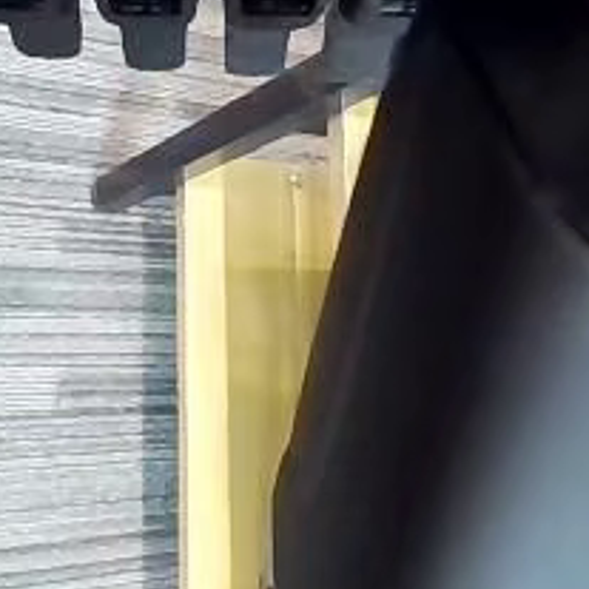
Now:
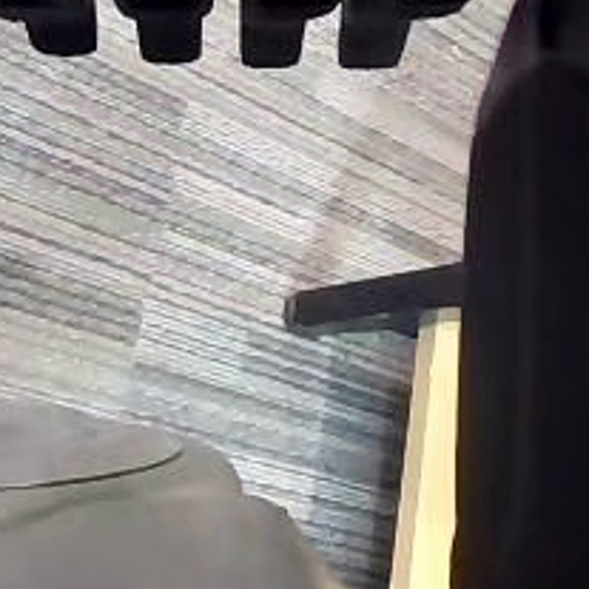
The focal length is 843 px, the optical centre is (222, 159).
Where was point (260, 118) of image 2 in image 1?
hidden
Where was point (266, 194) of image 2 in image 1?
[56, 104]
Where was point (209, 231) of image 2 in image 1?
[8, 147]
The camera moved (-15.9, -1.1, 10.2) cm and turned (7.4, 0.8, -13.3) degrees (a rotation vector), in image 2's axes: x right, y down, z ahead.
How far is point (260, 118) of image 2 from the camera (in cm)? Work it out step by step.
Match in image 1: hidden, so can't triangulate
Depth by eye ≈ 54.1 cm
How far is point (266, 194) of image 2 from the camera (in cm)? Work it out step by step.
Match in image 1: (56, 104)
Lens distortion: small
With the camera's turn undone = (56, 104) rotated by (-7.4, -0.8, 13.3) degrees = (49, 174)
Parallax in x = 49 - 266 = -217 px
Pixels from centre = 49 - 222 = -173 px
Depth = (focal length × move right - pixels from centre × move ahead) / parallax = (843 × (-15.9) - (-173) × 10.2) / (-217) = (-13403.7 - (-1764.6)) / (-217) = -11639.1 / (-217) = 53.6 cm
